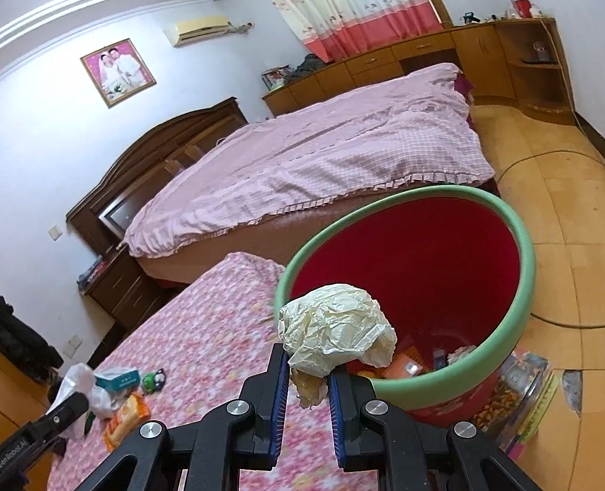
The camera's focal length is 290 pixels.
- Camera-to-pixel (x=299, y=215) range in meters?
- 0.8 m.
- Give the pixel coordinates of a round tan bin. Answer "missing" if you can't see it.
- missing
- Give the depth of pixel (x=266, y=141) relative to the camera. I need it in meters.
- 1.8 m.
